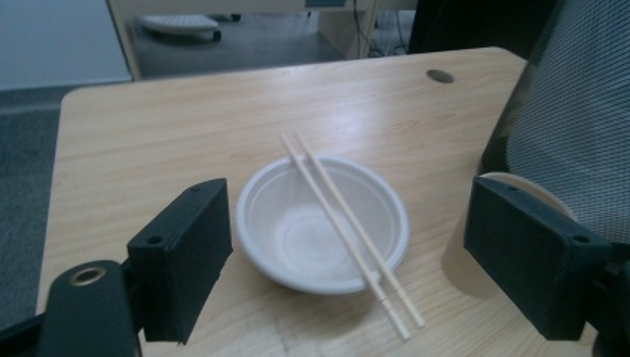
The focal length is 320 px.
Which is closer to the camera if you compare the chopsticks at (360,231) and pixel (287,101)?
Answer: That's the chopsticks at (360,231).
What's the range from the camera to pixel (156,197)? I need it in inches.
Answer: 11.8 inches, roughly.
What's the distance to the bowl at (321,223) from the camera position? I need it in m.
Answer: 0.298 meters.
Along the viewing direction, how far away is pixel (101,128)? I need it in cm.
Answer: Around 36.1 centimeters.
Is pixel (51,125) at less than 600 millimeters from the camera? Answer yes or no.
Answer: no
